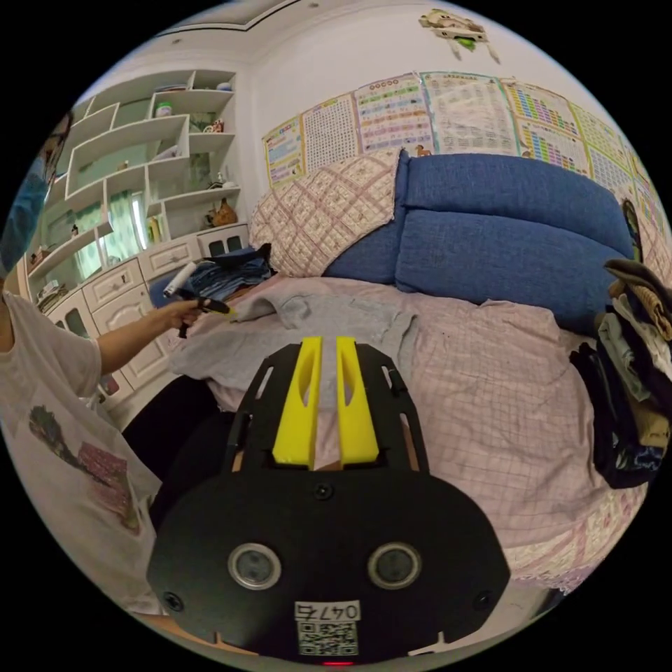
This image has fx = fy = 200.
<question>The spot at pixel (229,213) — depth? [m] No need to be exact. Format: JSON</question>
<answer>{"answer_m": 2.01}</answer>
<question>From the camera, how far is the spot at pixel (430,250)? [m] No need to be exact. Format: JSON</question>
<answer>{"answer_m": 0.80}</answer>
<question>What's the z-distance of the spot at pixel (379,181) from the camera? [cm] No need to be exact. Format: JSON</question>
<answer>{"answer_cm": 86}</answer>
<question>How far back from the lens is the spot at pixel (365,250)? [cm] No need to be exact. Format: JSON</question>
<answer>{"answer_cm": 103}</answer>
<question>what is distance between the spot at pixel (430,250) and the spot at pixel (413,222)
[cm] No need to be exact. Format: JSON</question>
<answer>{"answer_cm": 20}</answer>
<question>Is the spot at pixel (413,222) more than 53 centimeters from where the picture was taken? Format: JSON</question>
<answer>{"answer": true}</answer>
